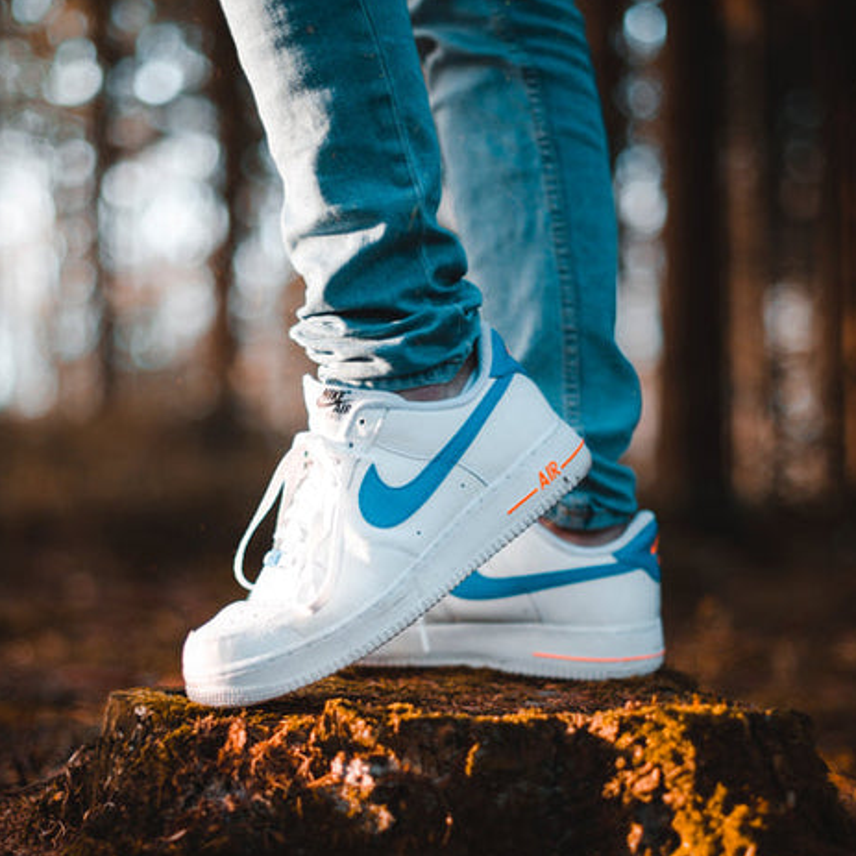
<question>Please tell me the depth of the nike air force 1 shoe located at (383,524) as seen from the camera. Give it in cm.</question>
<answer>The nike air force 1 shoe located at (383,524) sits about 76.7 cm away.</answer>
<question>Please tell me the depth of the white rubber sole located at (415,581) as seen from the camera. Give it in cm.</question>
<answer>The white rubber sole located at (415,581) sits about 76.4 cm away.</answer>
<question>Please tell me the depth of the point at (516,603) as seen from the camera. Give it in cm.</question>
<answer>The point at (516,603) sits about 84.7 cm away.</answer>
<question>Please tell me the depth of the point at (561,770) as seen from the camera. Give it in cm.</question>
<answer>The point at (561,770) sits about 67.6 cm away.</answer>
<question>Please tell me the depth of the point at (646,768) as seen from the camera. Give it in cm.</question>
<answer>The point at (646,768) sits about 66.2 cm away.</answer>
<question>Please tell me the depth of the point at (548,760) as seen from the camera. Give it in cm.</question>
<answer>The point at (548,760) sits about 67.8 cm away.</answer>
